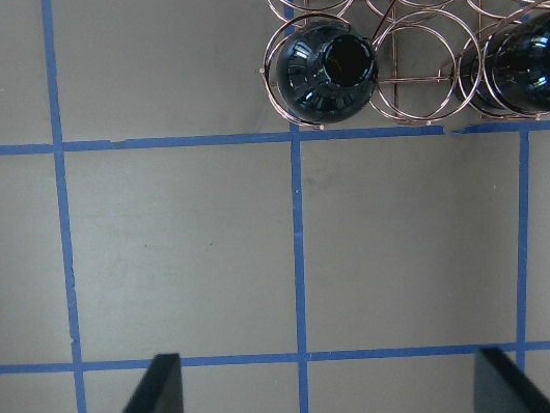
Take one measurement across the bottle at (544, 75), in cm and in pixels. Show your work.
True size ~ 6.8 cm
Edge pixels: (544, 14), (544, 111)
Size in the image = 111 - 14 = 97 px
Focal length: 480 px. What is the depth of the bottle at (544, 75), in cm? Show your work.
Depth = focal length * true size / size in the image = 480 * 6.8 / 97 = 33.6 cm
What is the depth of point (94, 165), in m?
0.496
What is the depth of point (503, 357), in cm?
13.6
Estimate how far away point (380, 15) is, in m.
0.477
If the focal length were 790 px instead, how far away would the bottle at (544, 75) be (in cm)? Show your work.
Depth = focal length * true size / size in the image = 790 * 6.8 / 97 = 55.4 cm
